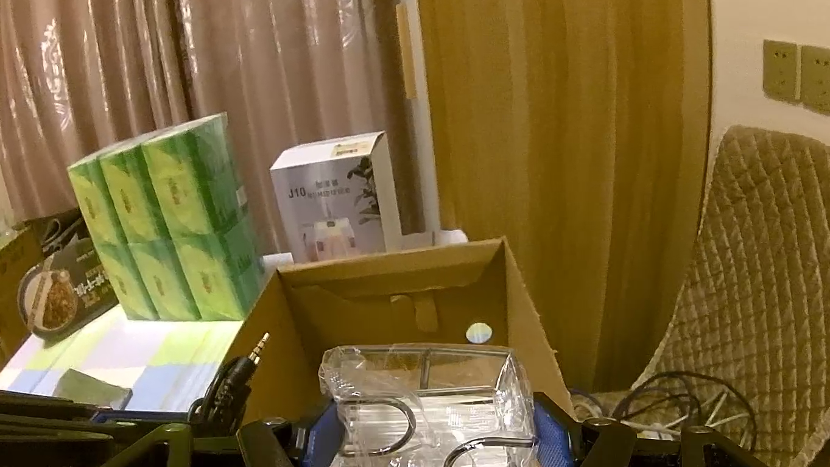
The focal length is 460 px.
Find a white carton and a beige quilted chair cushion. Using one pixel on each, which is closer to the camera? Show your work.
White carton: at (333, 187), depth ≈ 53.9 cm
Beige quilted chair cushion: at (807, 259), depth ≈ 43.3 cm
Depths: 43.3 < 53.9
Closer to the camera: beige quilted chair cushion
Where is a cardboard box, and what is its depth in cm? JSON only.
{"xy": [431, 294], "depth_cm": 41.2}
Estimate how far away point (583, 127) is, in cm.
66.9
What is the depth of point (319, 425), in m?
0.108
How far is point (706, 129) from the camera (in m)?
0.677
